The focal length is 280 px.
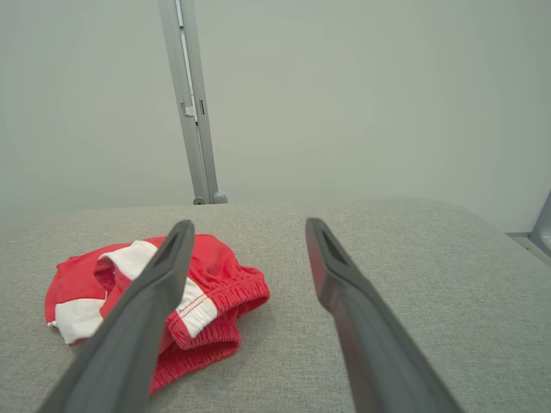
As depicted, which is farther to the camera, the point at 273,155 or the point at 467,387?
the point at 273,155

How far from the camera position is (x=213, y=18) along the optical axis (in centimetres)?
62.1

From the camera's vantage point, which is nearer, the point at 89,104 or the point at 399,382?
the point at 399,382

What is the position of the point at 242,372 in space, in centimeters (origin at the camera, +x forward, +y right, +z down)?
(22.1, -2.6, 13.2)

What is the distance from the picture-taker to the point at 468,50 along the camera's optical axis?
0.678 meters

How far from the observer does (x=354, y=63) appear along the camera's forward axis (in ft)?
2.231

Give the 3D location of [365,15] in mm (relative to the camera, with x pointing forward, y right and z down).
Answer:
(636, 196, -418)

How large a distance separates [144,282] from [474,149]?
2.988 ft

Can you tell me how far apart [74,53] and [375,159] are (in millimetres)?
809

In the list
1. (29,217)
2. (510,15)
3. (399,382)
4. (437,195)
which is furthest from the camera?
(437,195)

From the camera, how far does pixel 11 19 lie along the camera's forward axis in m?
0.574

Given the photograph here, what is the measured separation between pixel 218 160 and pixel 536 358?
2.295 feet

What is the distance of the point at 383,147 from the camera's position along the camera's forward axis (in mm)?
778

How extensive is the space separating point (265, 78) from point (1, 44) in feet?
2.184

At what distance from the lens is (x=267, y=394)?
0.684 feet

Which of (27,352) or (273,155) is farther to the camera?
(273,155)

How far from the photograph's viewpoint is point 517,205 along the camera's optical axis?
0.864 meters

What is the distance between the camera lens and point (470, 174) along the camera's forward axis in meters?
0.819

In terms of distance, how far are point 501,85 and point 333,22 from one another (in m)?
0.429

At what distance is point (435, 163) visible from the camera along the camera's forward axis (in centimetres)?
80.2

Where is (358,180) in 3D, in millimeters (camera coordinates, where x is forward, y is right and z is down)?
(818, 226, -72)

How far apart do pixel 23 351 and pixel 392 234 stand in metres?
0.429

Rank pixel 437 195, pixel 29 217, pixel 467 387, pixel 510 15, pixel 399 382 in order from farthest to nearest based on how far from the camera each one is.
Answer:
pixel 437 195 → pixel 510 15 → pixel 29 217 → pixel 467 387 → pixel 399 382
